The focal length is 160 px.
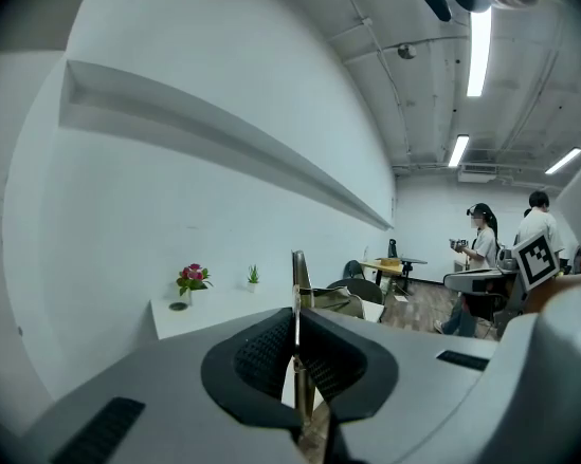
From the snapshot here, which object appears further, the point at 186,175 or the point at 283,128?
the point at 283,128

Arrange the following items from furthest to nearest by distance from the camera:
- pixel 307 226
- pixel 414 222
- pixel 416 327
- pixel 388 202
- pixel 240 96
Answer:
pixel 414 222
pixel 388 202
pixel 416 327
pixel 307 226
pixel 240 96

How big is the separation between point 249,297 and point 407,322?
7.956 ft

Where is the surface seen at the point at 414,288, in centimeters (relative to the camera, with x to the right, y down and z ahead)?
(302.6, 138.1, 321.2)

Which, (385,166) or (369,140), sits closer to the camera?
(369,140)

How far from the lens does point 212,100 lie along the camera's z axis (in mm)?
442

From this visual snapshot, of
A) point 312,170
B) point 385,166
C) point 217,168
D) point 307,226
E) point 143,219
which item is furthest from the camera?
point 385,166

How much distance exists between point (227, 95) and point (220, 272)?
757 millimetres

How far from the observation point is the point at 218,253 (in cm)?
70.2

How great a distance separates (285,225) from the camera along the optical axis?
1019mm

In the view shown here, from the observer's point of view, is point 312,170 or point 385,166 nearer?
point 312,170

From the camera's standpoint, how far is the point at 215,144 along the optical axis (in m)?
0.629

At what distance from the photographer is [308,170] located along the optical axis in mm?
1054

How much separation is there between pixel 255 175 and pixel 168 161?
423 mm

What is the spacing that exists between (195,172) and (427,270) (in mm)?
5306

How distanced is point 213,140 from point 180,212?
1.158 feet

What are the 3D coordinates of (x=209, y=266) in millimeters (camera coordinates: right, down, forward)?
(-368, 158, 670)

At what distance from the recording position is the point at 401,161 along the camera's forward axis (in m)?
3.365

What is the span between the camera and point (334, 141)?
1126 mm

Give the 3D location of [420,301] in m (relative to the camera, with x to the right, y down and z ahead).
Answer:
(2.549, 1.379, 2.469)

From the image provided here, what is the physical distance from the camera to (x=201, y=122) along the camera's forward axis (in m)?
0.550

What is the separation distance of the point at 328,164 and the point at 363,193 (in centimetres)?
85.5

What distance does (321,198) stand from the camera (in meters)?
1.320
